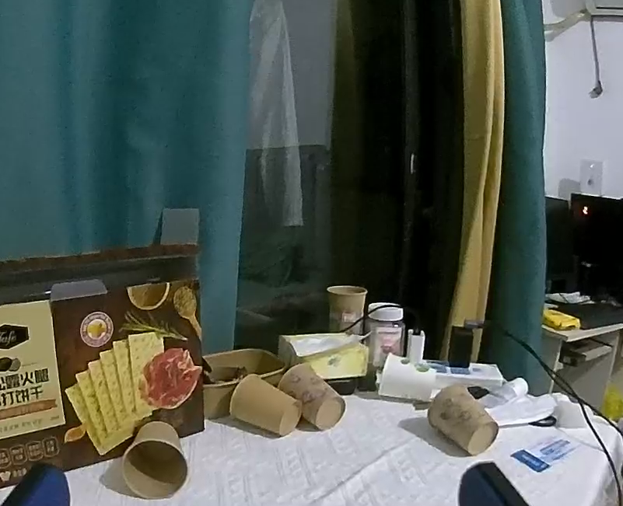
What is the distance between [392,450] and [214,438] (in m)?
0.24

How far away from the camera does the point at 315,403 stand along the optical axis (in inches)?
25.08

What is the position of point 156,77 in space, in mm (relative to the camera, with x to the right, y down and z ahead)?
(-210, -255, 622)

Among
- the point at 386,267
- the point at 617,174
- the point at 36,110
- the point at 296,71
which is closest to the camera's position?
the point at 36,110

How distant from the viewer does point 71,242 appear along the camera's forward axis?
0.60 meters

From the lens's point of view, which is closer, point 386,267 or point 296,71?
point 386,267

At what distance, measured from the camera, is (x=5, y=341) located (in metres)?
0.43

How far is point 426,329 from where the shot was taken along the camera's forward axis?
1.37 metres

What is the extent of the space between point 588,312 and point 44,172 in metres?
1.65

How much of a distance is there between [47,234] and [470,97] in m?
1.08

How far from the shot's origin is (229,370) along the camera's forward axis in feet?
2.51

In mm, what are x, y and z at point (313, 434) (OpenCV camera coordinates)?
(5, 251, 631)

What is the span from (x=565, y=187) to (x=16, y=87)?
2.27 m

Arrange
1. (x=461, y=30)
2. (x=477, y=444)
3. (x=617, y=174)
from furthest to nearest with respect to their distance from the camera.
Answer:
(x=617, y=174), (x=461, y=30), (x=477, y=444)

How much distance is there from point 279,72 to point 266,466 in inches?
56.44

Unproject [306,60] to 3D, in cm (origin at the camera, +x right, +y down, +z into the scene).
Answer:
(-0.4, -68.1, 159.0)

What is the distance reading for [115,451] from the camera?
1.726 feet

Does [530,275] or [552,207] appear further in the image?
[552,207]

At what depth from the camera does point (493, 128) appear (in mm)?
1194

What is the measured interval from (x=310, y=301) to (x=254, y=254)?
251 millimetres

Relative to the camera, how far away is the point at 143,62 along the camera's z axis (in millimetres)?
611

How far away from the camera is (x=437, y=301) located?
133.0 centimetres

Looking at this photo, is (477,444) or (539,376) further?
(539,376)
